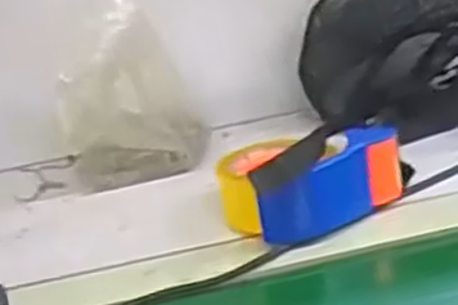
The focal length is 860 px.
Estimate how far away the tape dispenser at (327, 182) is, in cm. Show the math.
Opposite edges: (222, 204), (403, 171)
Real size ≈ 16.4 cm
Size in pixels = √((403 - 222)² + (204 - 171)²) = 184 px
Depth = focal length × real size / size in pixels = 860 × 16.4 / 184 = 76.7 cm
